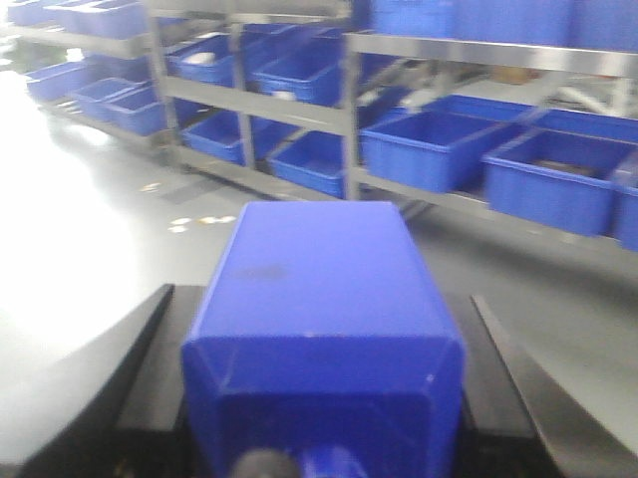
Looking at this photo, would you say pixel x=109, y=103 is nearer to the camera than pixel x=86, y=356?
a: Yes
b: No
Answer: b
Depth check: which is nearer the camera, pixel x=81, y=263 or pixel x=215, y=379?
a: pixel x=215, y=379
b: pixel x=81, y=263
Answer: a
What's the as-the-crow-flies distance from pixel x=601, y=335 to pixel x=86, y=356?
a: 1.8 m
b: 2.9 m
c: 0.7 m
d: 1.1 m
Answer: a
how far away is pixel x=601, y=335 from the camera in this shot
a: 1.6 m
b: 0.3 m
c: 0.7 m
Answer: a
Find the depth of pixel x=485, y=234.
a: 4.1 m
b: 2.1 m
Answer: b
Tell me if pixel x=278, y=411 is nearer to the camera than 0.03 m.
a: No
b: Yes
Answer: a
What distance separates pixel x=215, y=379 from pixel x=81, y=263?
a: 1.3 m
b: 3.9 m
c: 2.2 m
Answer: c
